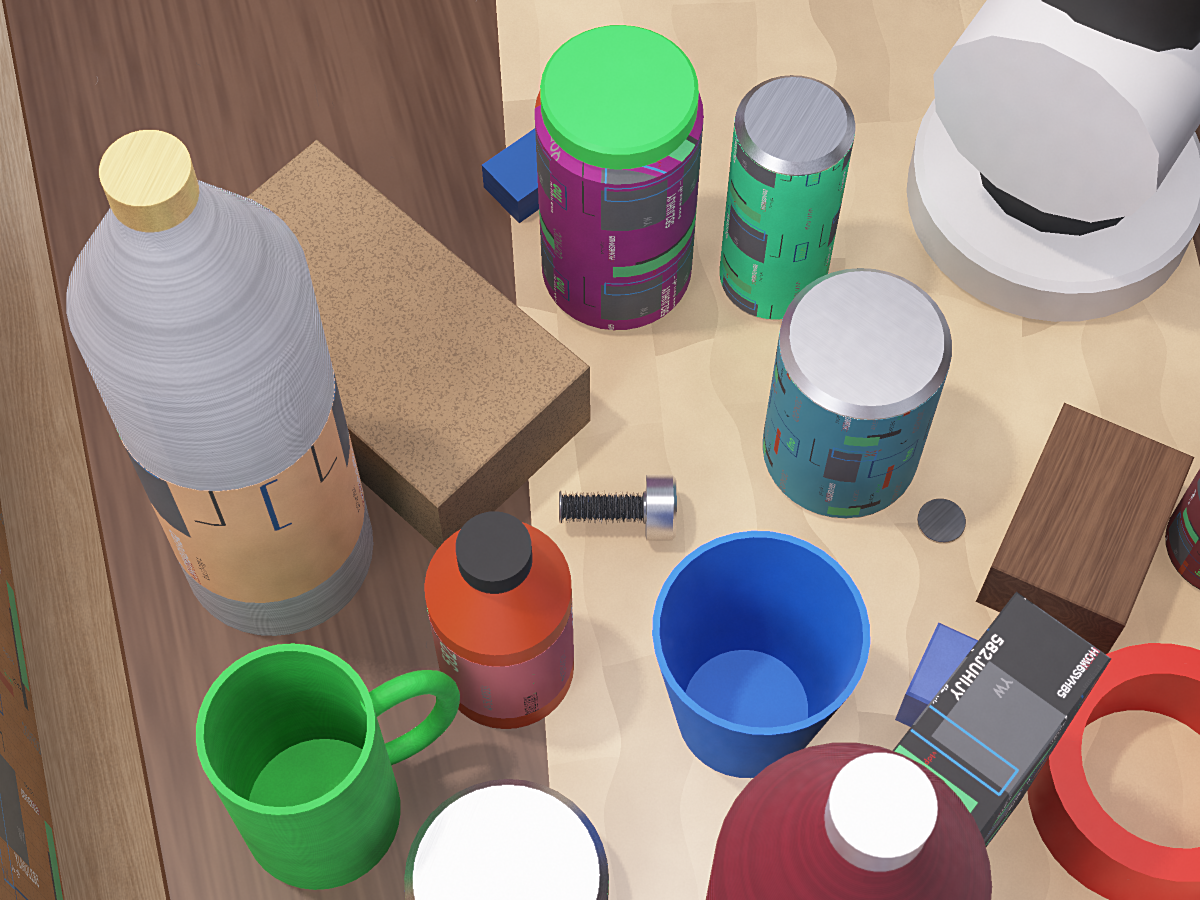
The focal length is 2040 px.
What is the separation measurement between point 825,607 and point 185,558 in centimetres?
27.4

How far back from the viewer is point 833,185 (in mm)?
904

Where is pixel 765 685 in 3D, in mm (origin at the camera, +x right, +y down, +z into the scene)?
(74, 105, 914)

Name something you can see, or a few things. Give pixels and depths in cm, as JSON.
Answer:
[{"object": "bottle", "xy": [222, 389], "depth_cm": 72.2}, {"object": "block", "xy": [1088, 525], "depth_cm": 90.7}]

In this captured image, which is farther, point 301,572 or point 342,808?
point 301,572

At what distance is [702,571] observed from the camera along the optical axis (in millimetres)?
851

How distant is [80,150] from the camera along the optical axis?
104.7 centimetres

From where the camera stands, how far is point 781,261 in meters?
0.948

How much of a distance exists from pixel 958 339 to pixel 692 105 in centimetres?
20.6

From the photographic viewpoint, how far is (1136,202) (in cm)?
89.4

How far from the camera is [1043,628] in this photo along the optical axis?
2.423ft

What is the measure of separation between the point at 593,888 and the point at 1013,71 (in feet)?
1.272

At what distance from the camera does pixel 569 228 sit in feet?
3.032

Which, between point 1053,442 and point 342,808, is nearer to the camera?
point 342,808

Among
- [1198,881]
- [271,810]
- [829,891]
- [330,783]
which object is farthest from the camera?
[330,783]

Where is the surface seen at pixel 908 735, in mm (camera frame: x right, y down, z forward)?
(109, 101, 721)

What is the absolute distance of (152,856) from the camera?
6.044 feet

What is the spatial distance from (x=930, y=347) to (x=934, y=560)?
0.401 ft
